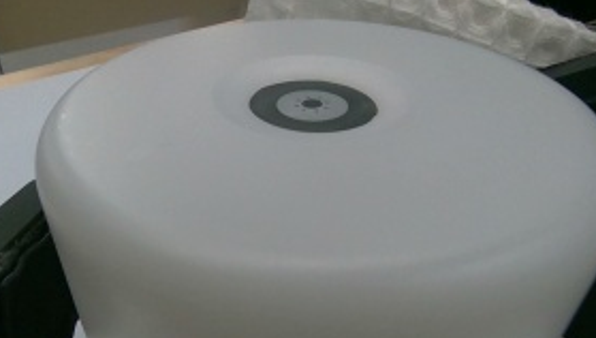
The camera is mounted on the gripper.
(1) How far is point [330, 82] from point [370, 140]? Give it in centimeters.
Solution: 1.7 centimeters
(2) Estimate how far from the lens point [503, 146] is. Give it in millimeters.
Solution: 62 millimeters
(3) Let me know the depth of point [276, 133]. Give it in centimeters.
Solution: 6.2 centimeters
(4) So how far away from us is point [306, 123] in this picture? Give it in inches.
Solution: 2.6 inches
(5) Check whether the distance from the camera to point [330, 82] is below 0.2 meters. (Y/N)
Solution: Y
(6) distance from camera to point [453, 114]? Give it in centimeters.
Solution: 6.8 centimeters
